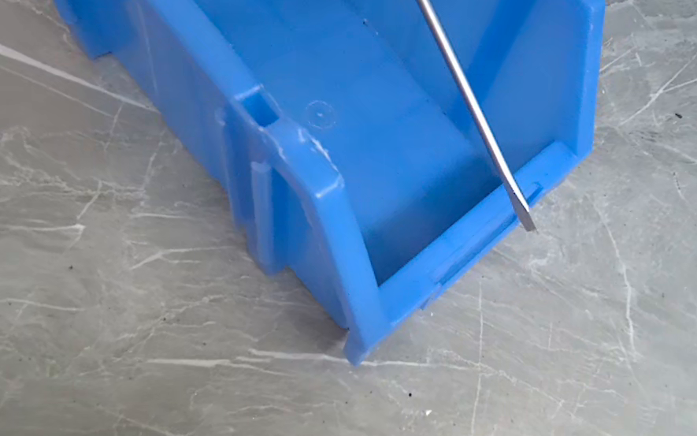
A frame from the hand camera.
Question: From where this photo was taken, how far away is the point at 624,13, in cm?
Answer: 38.9

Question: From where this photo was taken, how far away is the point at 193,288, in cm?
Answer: 26.2

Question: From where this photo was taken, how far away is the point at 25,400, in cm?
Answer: 23.5

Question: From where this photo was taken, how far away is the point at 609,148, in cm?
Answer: 33.2

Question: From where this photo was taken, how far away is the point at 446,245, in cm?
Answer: 22.5

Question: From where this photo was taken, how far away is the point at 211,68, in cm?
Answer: 17.5

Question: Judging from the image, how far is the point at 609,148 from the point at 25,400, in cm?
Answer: 33.3

